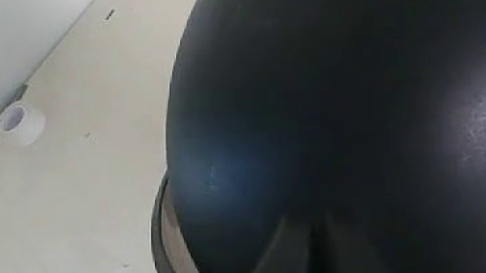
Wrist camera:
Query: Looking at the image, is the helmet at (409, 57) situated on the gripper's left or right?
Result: Right.
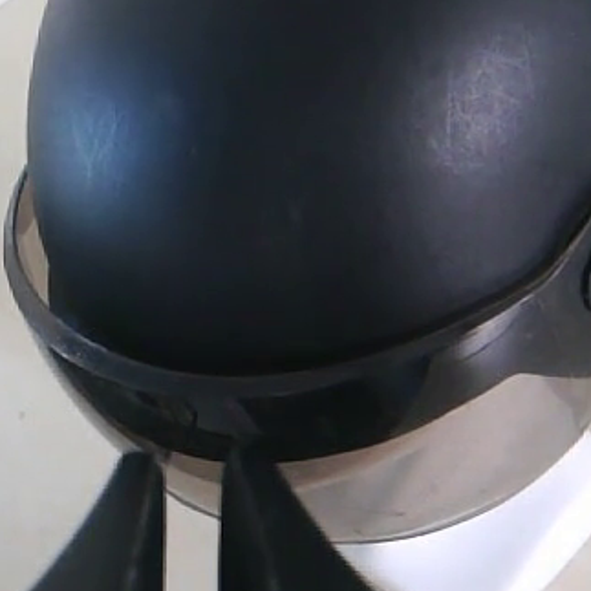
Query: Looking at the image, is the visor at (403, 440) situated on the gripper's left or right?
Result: Right.
